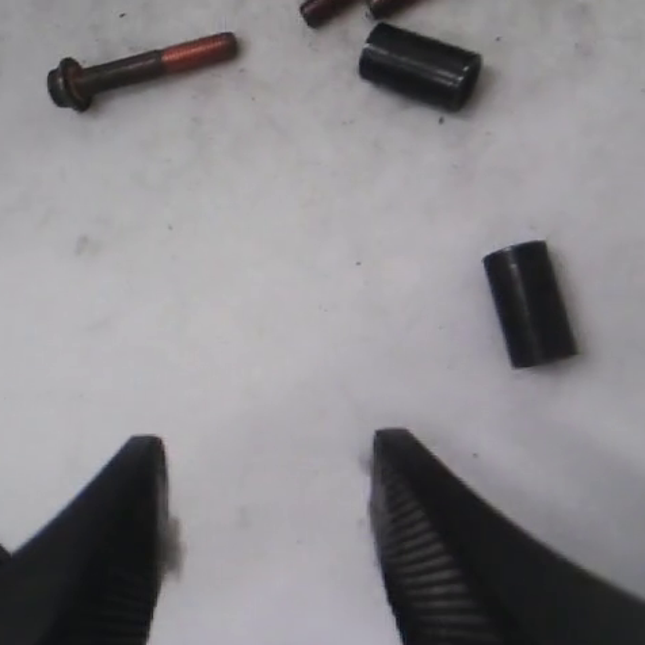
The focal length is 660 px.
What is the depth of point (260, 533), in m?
0.227
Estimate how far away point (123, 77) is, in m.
0.253
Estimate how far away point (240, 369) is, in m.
0.234
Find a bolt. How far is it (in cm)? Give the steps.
Position in the image: (144, 69)
Opposite edges: (47, 89), (231, 58)
Apparent size = √((231 - 47)² + (89 - 58)²) = 187 px
Physical size ≈ 7.2 cm
Depth = focal length · physical size / apparent size = 660 · 7.2 / 187 = 25.4 cm
